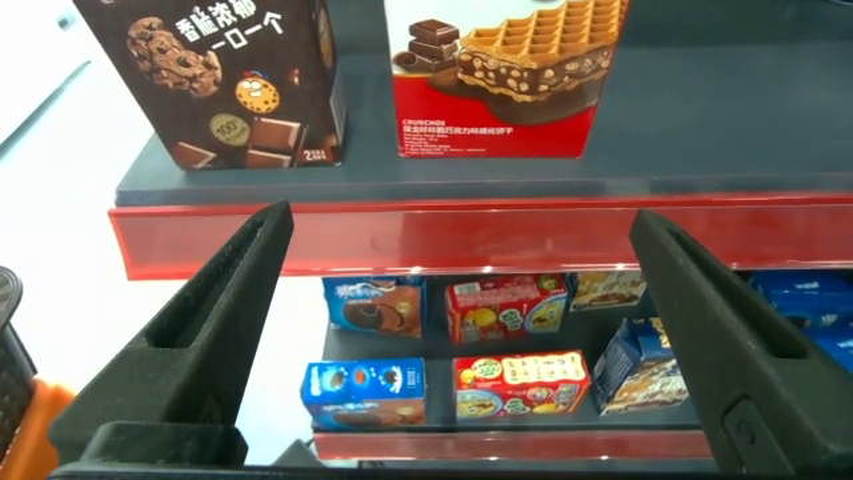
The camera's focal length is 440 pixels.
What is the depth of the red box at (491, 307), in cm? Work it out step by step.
Actual size ≈ 14.4 cm
Opposite edges: (447, 312), (566, 301)
Size in pixels = √((566 − 447)² + (312 − 301)²) = 120 px
Depth = focal length × actual size ÷ size in pixels = 440 × 14.4 ÷ 120 = 52.8 cm
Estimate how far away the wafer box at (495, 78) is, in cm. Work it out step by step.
Actual size ≈ 8.9 cm
Opposite edges: (393, 78), (604, 78)
Size in pixels = 604 − 393 = 211 px
Depth = focal length × actual size ÷ size in pixels = 440 × 8.9 ÷ 211 = 18.6 cm
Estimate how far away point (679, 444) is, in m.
0.496
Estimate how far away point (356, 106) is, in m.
0.247
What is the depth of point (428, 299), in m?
0.586
